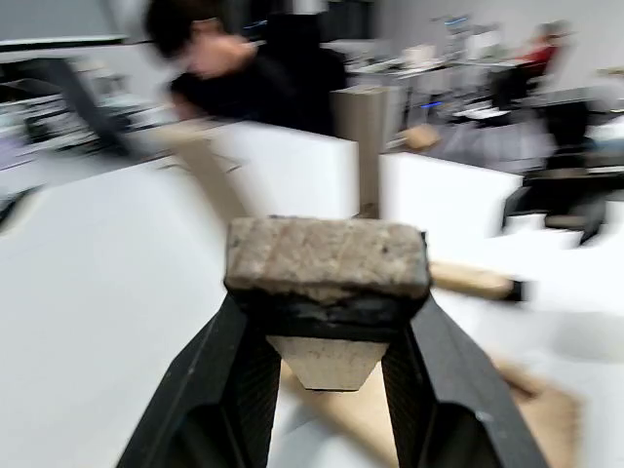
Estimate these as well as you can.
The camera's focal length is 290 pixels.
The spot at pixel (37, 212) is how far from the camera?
55.7 cm.
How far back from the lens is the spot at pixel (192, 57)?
86.6 cm.
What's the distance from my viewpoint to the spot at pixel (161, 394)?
5.6 cm.
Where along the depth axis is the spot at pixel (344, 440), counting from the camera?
23.3 cm.
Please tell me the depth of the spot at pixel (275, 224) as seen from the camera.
5.9 cm.
